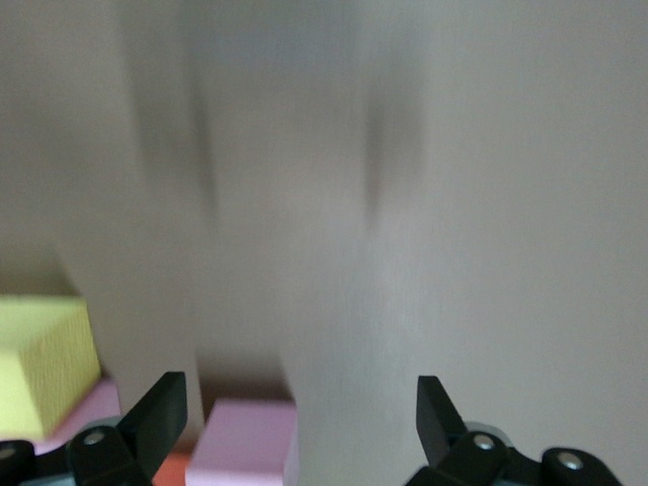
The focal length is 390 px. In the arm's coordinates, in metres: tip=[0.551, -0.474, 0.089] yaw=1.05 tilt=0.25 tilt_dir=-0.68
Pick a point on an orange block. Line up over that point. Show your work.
Orange block: pixel (172, 470)
Where the gripper would land: (316, 294)
Offset right in the picture ~ -0.119 m
Offset up in the picture ~ -0.155 m
Picture right, in the arm's axes = (cos(yaw), sin(yaw)) = (cos(1.05), sin(1.05)) = (0.498, 0.867)
Picture up, in the arm's axes = (-sin(yaw), cos(yaw)) = (-0.867, 0.498)
Move = offset right * picture right + offset up * picture up = -0.119 * (0.498, 0.867) + (-0.155) * (-0.867, 0.498) = (0.075, -0.180) m
Goal = tip + move = (0.551, -0.474) + (0.075, -0.180) = (0.626, -0.654) m
Distance to move = sqrt(0.075**2 + (-0.180)**2) = 0.195 m
Lined up to begin with (within 0.02 m)? 0.195 >= 0.02, so no
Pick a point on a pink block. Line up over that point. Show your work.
Pink block: pixel (246, 448)
Where the gripper would land: (316, 294)
Offset right in the picture ~ -0.045 m
Offset up in the picture ~ -0.090 m
Picture right, in the arm's axes = (cos(yaw), sin(yaw)) = (cos(1.05), sin(1.05)) = (0.498, 0.867)
Picture up, in the arm's axes = (-sin(yaw), cos(yaw)) = (-0.867, 0.498)
Move = offset right * picture right + offset up * picture up = -0.045 * (0.498, 0.867) + (-0.090) * (-0.867, 0.498) = (0.056, -0.084) m
Goal = tip + move = (0.551, -0.474) + (0.056, -0.084) = (0.607, -0.558) m
Distance to move = sqrt(0.056**2 + (-0.084)**2) = 0.101 m
Lined up to begin with (within 0.02 m)? 0.101 >= 0.02, so no
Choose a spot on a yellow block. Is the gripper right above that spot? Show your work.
Yellow block: pixel (51, 370)
Where the gripper would land: (316, 294)
Offset right in the picture ~ -0.161 m
Offset up in the picture ~ -0.033 m
Picture right, in the arm's axes = (cos(yaw), sin(yaw)) = (cos(1.05), sin(1.05)) = (0.498, 0.867)
Picture up, in the arm's axes = (-sin(yaw), cos(yaw)) = (-0.867, 0.498)
Move = offset right * picture right + offset up * picture up = -0.161 * (0.498, 0.867) + (-0.033) * (-0.867, 0.498) = (-0.052, -0.156) m
Goal = tip + move = (0.551, -0.474) + (-0.052, -0.156) = (0.499, -0.630) m
Distance to move = sqrt((-0.052)**2 + (-0.156)**2) = 0.164 m
Lined up (within 0.02 m)? 0.164 >= 0.02, so no
